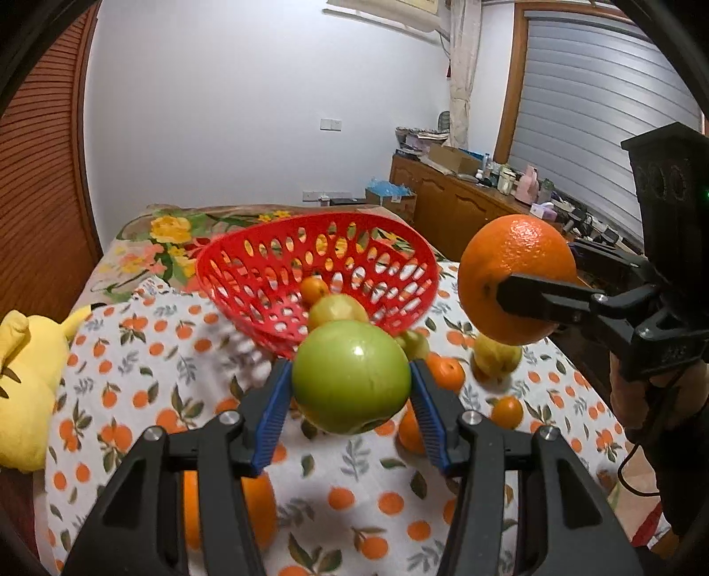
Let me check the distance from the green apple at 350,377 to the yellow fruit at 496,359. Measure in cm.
22.9 cm.
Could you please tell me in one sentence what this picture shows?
Two grippers each hold a round fruit, one green and one orange, over a table with a patterned cloth, a red basket and more fruit in a room.
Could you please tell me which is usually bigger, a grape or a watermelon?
A watermelon.
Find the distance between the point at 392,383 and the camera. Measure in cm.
9.8 cm.
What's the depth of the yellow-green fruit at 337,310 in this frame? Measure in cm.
25.7 cm.
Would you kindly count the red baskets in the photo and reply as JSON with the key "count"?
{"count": 1}
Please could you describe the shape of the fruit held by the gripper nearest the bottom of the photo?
It is round, like a ball.
